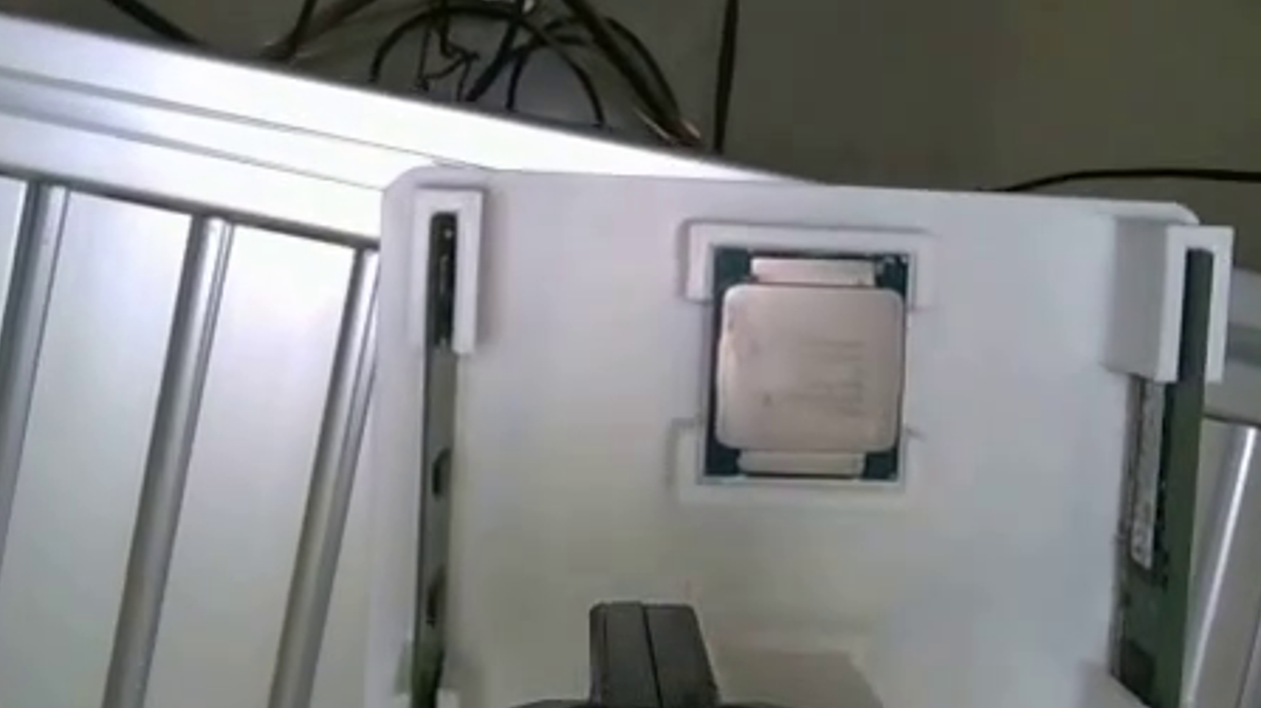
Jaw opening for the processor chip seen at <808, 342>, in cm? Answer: Approximately 4.2cm.
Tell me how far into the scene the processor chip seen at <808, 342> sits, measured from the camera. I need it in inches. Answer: Approximately 9.8in.
